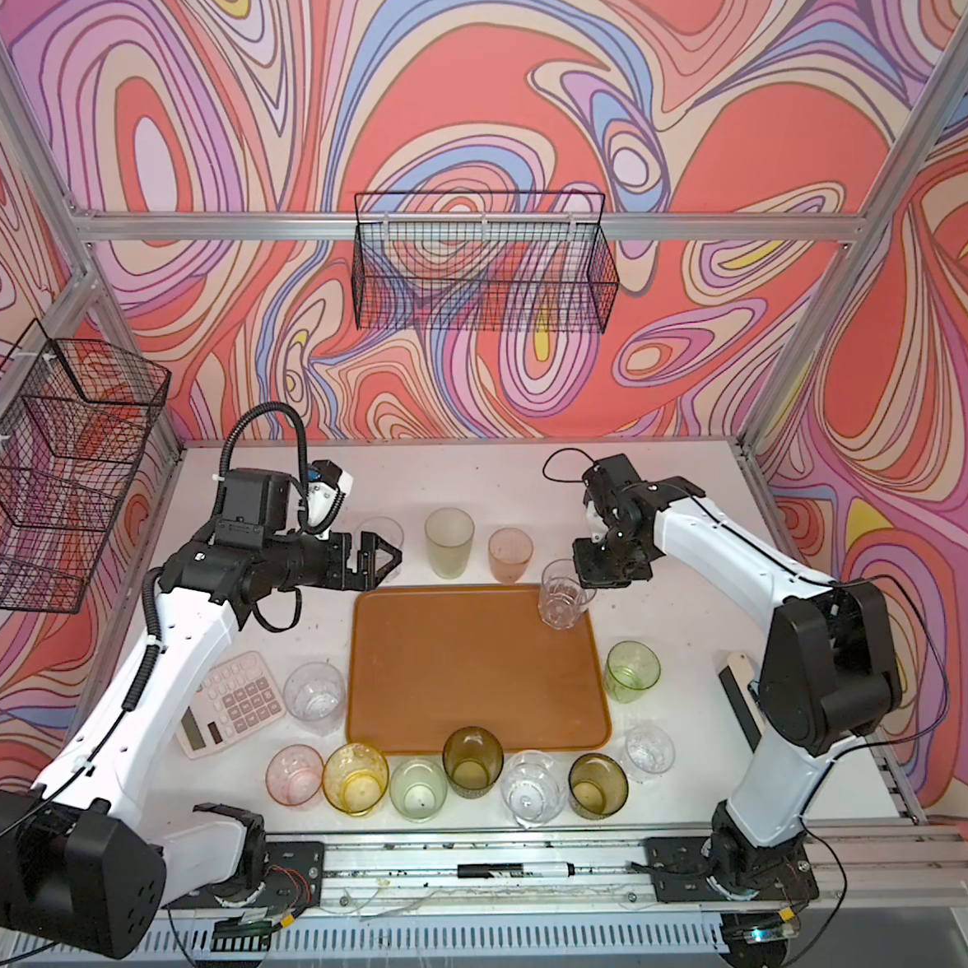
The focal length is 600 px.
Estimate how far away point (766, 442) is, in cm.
122.6
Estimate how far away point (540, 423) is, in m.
1.243
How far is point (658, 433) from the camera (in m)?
1.267
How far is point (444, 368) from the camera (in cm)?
114.7
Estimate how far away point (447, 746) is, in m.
0.762
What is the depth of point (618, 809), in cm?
74.1
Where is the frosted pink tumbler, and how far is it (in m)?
(509, 549), 1.018 m
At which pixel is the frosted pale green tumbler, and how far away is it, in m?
(451, 528), 0.977 m
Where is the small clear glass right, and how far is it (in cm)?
(649, 752), 83.4 cm
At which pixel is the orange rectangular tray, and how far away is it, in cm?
(426, 664), 92.4 cm
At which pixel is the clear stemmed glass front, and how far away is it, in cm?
(533, 782), 82.3 cm
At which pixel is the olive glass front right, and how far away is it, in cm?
(598, 787), 81.6 cm
